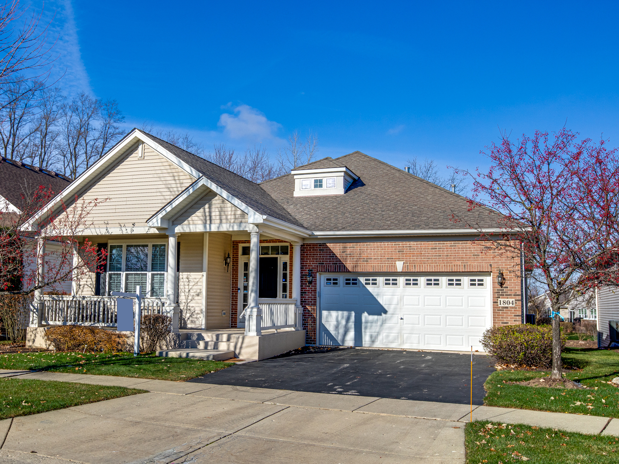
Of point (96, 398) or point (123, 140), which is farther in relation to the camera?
point (123, 140)

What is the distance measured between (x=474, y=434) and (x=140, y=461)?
3.91m

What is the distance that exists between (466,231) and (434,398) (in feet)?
22.8

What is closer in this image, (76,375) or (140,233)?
(76,375)

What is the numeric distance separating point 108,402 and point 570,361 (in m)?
11.0

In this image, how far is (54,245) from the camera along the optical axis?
1815 centimetres

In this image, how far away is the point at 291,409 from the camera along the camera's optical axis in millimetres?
7884

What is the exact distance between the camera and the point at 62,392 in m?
8.60

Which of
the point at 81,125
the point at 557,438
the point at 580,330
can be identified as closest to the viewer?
the point at 557,438

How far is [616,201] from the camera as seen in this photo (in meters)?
10.4

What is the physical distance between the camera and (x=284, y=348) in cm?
1431

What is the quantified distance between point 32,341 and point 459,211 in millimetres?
12850

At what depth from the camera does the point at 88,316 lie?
1460 cm

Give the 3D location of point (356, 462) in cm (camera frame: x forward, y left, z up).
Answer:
(553, -50, -245)

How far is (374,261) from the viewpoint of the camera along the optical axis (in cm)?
1555

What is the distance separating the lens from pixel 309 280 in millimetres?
16065

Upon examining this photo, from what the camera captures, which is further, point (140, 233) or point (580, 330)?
point (580, 330)

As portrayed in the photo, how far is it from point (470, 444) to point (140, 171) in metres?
12.6

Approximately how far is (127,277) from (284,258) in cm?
494

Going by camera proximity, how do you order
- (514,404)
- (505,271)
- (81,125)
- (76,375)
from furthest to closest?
1. (81,125)
2. (505,271)
3. (76,375)
4. (514,404)

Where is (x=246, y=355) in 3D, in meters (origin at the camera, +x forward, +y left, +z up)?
(12.89, 1.55, -3.06)

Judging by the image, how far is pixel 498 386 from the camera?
9374 millimetres

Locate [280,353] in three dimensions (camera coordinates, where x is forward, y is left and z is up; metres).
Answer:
(14.09, 0.78, -3.28)
